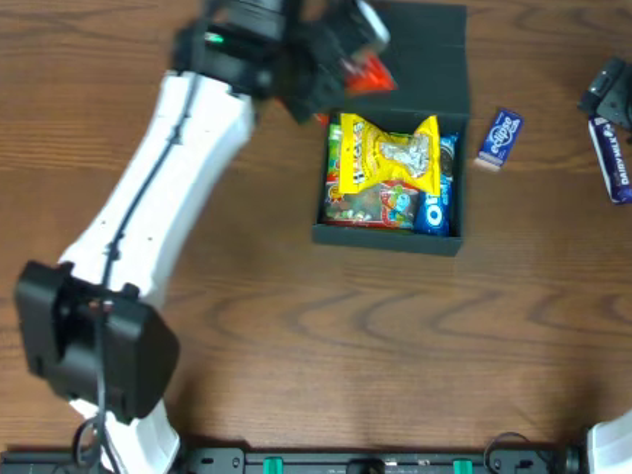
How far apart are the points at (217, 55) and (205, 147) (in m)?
0.080
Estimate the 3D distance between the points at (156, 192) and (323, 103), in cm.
26.5
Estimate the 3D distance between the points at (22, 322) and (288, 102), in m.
0.354
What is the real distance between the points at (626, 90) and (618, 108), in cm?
2.1
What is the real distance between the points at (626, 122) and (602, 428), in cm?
33.0
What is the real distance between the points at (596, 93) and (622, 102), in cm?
3.5
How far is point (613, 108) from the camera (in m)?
0.743
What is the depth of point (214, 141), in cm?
49.4
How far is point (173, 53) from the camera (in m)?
0.540
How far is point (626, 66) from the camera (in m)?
0.735
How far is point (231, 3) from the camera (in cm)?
56.9
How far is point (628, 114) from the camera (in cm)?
72.2
